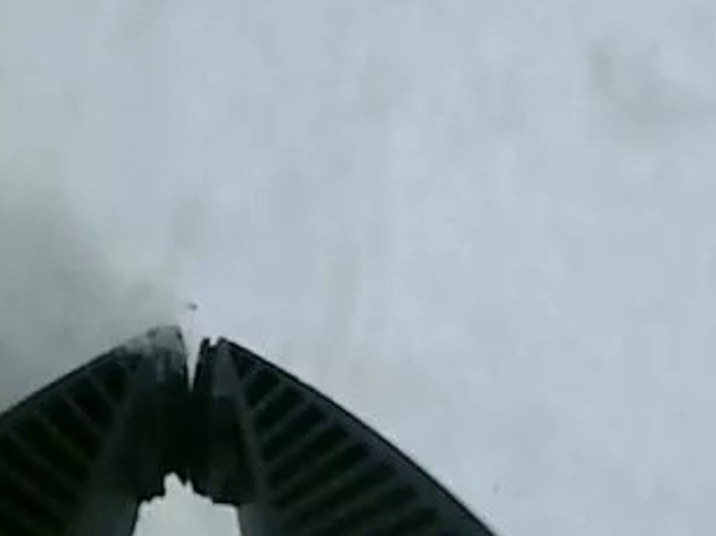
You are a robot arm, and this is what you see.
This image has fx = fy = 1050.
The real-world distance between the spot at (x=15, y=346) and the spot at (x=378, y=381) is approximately 5.6 cm.
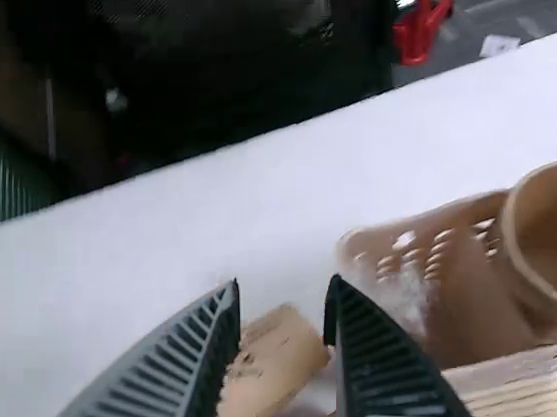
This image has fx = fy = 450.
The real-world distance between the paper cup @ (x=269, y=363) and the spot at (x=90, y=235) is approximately 24.6 cm.
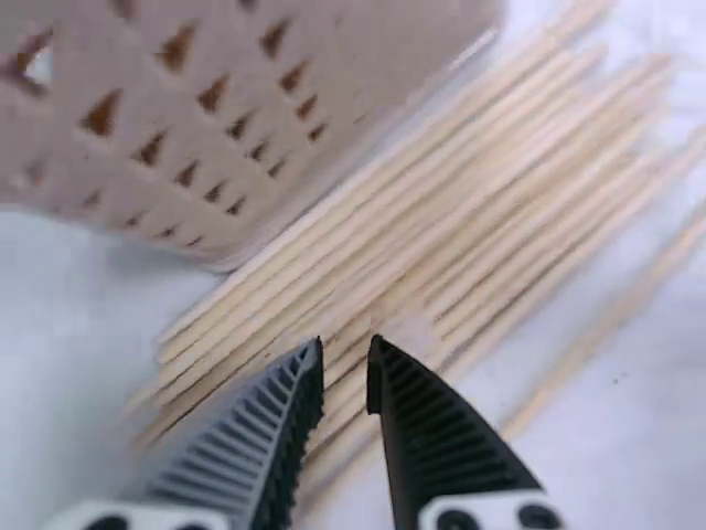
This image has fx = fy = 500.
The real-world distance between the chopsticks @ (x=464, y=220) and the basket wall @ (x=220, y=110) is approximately 9.8 cm.
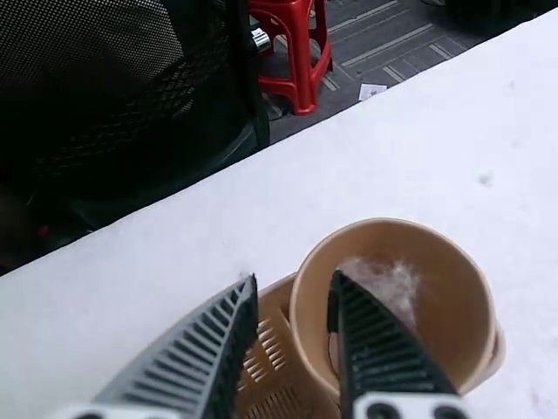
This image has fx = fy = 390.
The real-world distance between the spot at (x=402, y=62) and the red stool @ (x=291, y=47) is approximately 52.7 cm.
